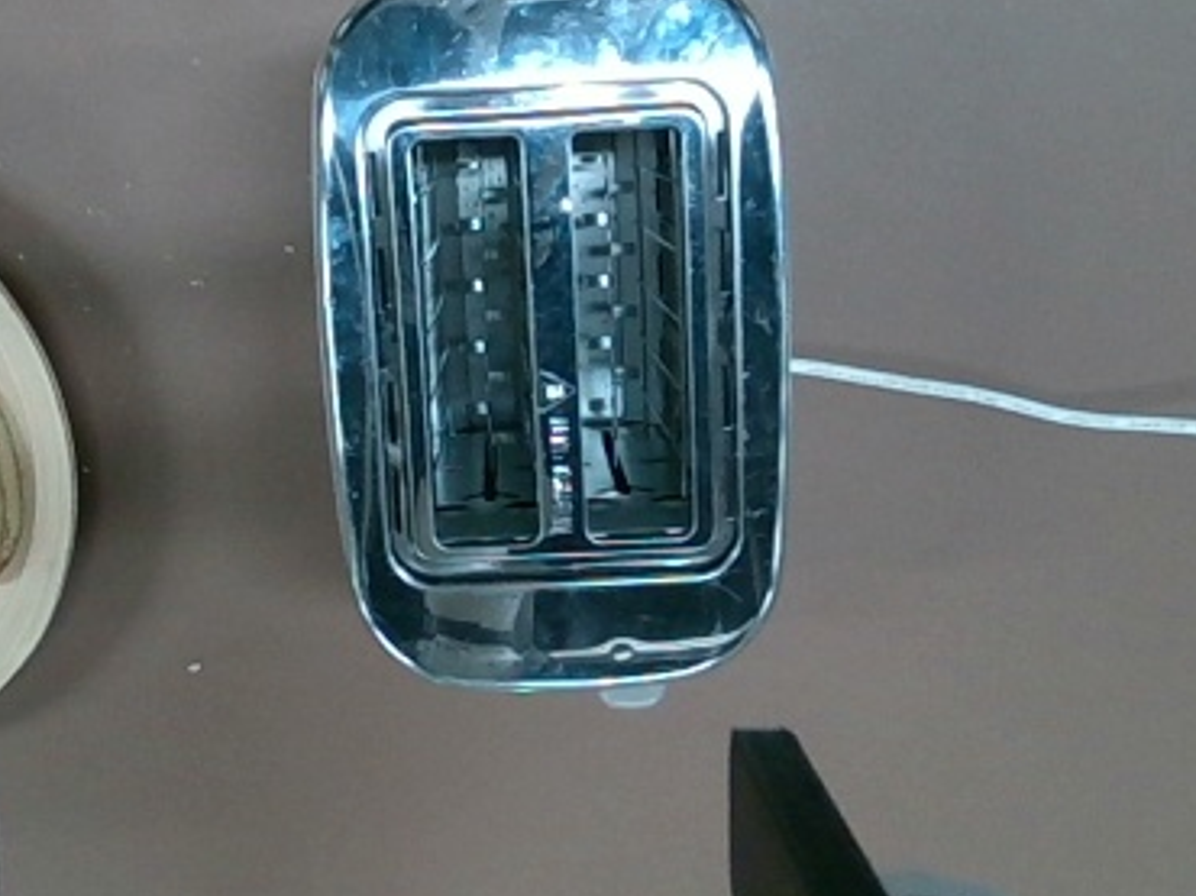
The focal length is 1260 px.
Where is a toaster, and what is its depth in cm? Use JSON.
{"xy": [547, 325], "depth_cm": 41.8}
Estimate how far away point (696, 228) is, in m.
0.411
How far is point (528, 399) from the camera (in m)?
0.459
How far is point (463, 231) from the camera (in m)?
0.443
